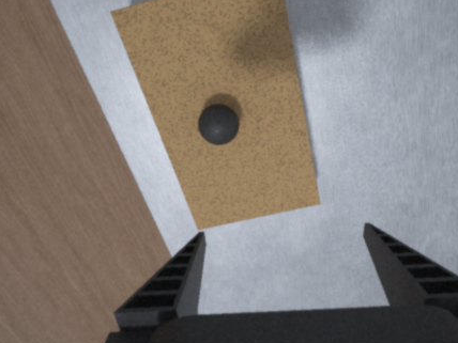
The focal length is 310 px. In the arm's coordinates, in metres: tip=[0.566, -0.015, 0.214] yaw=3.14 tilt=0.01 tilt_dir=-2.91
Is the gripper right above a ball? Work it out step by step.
Ball: pixel (218, 124)
Going straight down, the gripper lands at: (264, 117)
Error right in the image ~ -0.043 m
Error up in the image ~ 0.008 m (as if seen from straight overhead; perspective puts the point's pixel below the landing spot)
Image right, in the arm's axes = (cos(yaw), sin(yaw)) = (cos(3.14), sin(3.14)) = (-1.000, 0.002)
Image up, in the arm's axes = (-sin(yaw), cos(yaw)) = (-0.002, -1.000)
Move = error right * image right + error up * image up = -0.043 * (-1.000, 0.002) + 0.008 * (-0.002, -1.000) = (0.043, -0.008) m
Goal = tip + move = (0.566, -0.015) + (0.043, -0.008) = (0.609, -0.023) m
Distance to move = sqrt(0.043**2 + (-0.008)**2) = 0.044 m
Lined up (within 0.02 m)? 0.044 >= 0.02, so no
